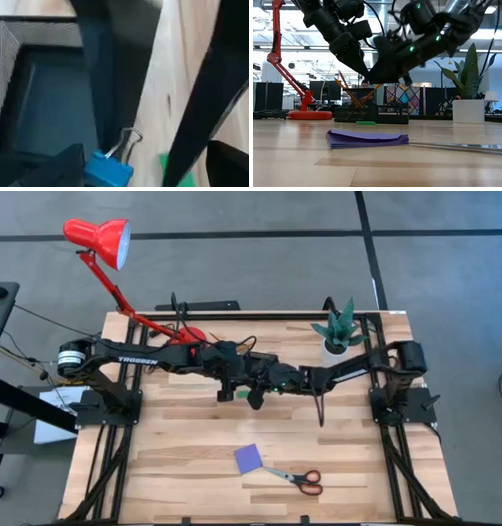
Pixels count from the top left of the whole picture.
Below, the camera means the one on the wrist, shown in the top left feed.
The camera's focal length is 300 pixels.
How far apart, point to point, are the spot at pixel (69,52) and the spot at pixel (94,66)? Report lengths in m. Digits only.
0.16
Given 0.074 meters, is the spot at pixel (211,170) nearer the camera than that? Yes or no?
No
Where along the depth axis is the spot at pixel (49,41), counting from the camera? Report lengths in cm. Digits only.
26
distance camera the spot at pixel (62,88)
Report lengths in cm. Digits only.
25
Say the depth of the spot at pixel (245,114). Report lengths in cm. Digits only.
23
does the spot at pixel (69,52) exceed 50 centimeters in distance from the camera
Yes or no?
No
